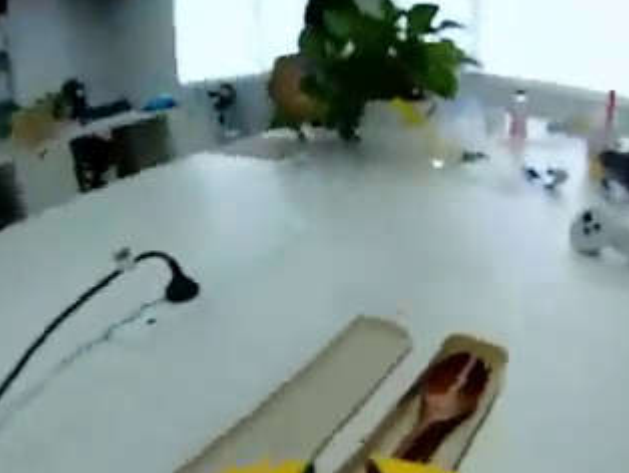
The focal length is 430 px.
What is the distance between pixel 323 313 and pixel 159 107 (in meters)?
3.006

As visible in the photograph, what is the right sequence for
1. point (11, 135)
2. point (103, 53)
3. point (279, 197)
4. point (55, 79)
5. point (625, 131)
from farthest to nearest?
point (103, 53) → point (55, 79) → point (11, 135) → point (625, 131) → point (279, 197)

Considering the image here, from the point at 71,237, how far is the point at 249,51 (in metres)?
3.042

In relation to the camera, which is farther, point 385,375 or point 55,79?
point 55,79

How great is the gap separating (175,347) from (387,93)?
73.6 cm

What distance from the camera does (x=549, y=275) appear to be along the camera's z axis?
414mm

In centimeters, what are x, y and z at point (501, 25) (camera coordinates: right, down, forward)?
(104.3, -124.9, 202.3)

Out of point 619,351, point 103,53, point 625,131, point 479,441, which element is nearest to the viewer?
point 479,441

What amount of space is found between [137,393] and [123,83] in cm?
506.4

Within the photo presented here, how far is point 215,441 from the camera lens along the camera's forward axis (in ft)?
0.781

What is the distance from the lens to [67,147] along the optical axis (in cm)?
231.3

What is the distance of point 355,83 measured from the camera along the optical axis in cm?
88.0

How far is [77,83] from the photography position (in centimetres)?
292.3

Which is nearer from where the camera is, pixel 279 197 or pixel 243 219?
pixel 243 219

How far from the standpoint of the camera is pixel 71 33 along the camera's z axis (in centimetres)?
380.1

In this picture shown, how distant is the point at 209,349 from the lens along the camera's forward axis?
0.337 metres

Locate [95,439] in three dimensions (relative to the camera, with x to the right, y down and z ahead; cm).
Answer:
(-15.8, 13.8, 24.1)

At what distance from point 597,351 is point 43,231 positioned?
84.0 centimetres

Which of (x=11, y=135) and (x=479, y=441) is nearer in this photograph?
(x=479, y=441)

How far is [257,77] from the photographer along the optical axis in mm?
3189

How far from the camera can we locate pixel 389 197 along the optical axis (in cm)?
67.2

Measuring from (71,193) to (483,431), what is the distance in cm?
274.0

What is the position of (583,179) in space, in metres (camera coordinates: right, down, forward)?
(0.591, -0.141, 0.785)
